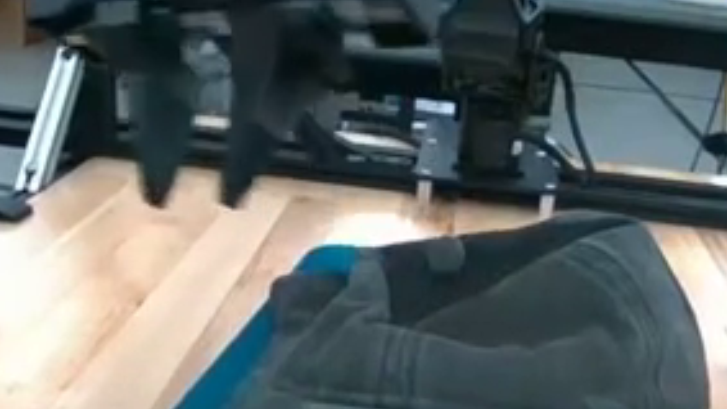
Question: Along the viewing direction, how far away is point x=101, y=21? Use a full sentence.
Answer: The camera sees point x=101, y=21 at a depth of 36.4 centimetres.

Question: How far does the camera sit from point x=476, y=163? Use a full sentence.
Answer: Point x=476, y=163 has a depth from the camera of 73.4 centimetres.

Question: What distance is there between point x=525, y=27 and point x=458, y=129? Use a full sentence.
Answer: The distance of point x=525, y=27 from point x=458, y=129 is about 15.7 centimetres.

